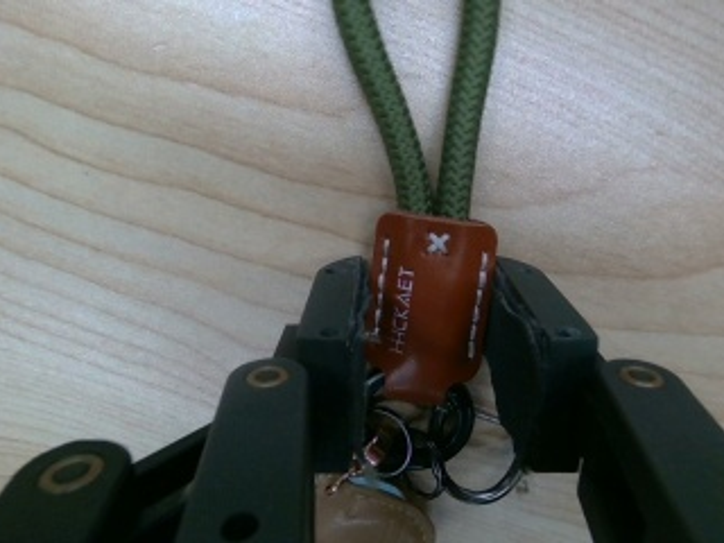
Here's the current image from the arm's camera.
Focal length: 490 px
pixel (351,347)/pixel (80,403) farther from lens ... Pixel (80,403).
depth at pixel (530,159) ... 0.101 meters.
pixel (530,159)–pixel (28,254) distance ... 0.110 meters.
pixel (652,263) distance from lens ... 0.104 meters.
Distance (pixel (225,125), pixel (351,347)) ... 0.057 meters.
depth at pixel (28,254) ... 0.110 meters.
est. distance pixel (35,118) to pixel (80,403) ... 0.064 meters.
